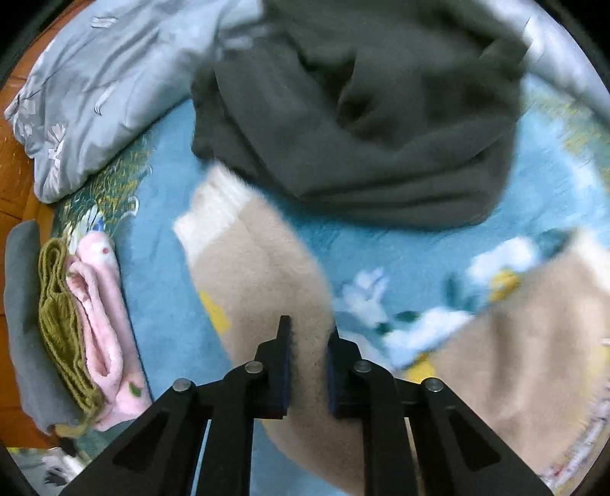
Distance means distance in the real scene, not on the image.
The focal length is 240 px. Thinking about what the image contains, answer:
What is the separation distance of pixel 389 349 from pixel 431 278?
0.05 m

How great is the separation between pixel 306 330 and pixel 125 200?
0.862 ft

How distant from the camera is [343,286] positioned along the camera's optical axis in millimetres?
130

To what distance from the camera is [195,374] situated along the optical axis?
0.15 m

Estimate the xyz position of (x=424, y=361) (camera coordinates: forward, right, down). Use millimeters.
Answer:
(110, 68, 55)

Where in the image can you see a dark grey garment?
(362, 114)

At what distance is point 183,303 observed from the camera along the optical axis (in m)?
0.17

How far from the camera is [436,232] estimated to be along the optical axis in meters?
0.12

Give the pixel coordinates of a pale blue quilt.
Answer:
[106,84]

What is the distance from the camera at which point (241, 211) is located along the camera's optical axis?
0.15 metres

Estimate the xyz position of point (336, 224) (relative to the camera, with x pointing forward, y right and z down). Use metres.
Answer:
(0.137, 0.020, -0.023)

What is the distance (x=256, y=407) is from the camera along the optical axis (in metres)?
0.07

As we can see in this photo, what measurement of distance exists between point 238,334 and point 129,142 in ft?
1.04

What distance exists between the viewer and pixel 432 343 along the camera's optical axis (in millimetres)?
111

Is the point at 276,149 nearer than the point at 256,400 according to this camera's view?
No

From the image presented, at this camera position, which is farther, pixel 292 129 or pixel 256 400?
pixel 292 129

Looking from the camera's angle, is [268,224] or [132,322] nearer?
[268,224]

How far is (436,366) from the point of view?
0.11m

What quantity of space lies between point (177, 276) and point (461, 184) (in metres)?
0.21
